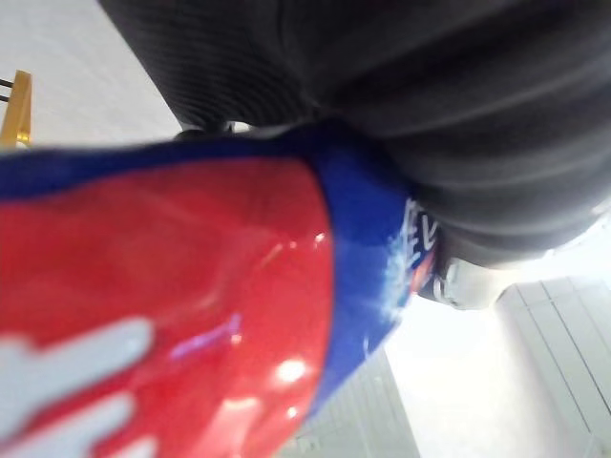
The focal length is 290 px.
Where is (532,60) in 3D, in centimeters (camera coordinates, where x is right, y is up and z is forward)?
(3.2, 2.6, 4.1)

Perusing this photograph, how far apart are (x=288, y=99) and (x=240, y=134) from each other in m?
0.019

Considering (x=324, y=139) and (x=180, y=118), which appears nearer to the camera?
(x=324, y=139)

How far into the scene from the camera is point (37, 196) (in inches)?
1.47

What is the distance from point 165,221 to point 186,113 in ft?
0.175

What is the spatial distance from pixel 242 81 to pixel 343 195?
3.9 centimetres

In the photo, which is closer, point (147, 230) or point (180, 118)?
point (147, 230)

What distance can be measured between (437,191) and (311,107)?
0.118 feet

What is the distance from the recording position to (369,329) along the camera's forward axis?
0.062m

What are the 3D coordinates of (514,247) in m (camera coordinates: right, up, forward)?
(0.048, -0.002, 0.069)

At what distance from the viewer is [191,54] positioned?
0.209 feet

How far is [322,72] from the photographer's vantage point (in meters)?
0.057

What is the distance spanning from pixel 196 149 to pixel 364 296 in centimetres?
4.5

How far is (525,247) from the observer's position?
0.068m

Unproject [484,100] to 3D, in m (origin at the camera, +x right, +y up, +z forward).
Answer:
(0.027, 0.022, 0.046)

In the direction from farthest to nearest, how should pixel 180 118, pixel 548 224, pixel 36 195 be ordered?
1. pixel 180 118
2. pixel 548 224
3. pixel 36 195

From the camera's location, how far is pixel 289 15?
5.1 centimetres

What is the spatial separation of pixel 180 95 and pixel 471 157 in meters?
0.072

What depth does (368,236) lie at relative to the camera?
2.39 inches

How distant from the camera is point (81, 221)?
0.128ft

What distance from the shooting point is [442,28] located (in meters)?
0.041

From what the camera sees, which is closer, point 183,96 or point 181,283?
point 181,283

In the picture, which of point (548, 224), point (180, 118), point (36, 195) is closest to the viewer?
point (36, 195)
